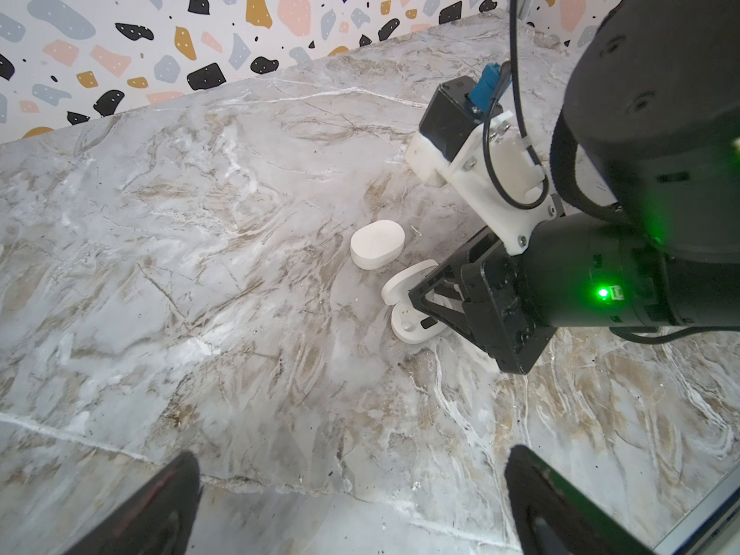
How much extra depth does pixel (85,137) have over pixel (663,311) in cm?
Around 29.0 cm, I think.
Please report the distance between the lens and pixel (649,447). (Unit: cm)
Somewhere near 26.0 cm.
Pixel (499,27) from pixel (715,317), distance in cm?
72.4 cm
